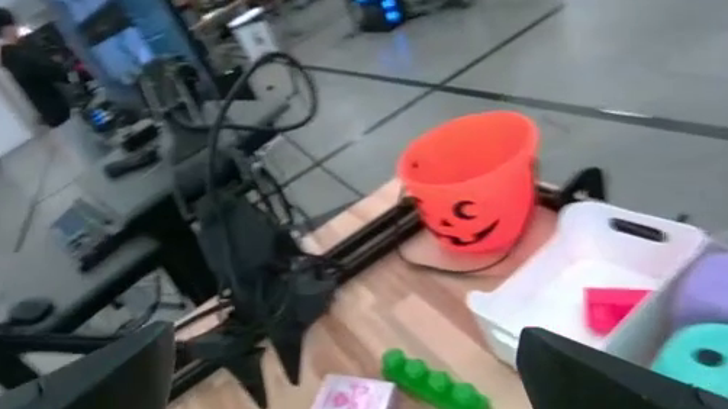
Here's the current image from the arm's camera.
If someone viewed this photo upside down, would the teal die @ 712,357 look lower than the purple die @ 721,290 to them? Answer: no
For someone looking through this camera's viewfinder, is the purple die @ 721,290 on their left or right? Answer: right
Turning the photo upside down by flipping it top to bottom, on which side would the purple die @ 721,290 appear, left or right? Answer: right
